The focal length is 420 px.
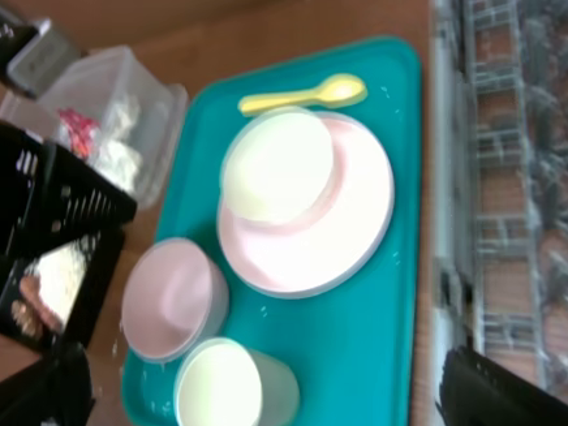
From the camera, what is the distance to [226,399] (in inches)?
11.96

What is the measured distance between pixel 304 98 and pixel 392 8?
0.462 feet

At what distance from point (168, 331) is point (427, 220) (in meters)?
0.283

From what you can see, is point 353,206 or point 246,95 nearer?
point 353,206

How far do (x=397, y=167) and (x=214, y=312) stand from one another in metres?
0.222

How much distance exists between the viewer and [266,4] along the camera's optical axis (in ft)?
1.938

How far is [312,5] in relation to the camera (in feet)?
1.785

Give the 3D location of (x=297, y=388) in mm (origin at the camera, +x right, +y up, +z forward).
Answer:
(11, -150, 362)

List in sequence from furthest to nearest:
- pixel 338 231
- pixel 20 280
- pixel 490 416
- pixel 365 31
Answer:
pixel 20 280
pixel 365 31
pixel 338 231
pixel 490 416

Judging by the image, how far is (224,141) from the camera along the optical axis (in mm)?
529

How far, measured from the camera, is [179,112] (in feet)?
1.945

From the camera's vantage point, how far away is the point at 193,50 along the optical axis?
0.643m

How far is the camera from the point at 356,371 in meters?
0.349

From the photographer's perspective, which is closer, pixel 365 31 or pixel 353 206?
pixel 353 206

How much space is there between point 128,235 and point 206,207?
136 millimetres

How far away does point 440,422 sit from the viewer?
21.9 centimetres

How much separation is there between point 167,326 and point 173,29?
1.621 feet

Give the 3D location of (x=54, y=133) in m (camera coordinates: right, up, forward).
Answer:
(-0.418, 0.144, 0.745)

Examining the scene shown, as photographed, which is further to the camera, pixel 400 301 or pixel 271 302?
pixel 271 302

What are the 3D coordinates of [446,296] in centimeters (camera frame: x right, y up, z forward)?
(9.4, -4.8, 24.9)

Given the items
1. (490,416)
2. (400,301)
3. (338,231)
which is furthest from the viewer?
(338,231)

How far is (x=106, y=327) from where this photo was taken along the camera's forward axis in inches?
20.42

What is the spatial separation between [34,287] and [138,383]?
259 mm
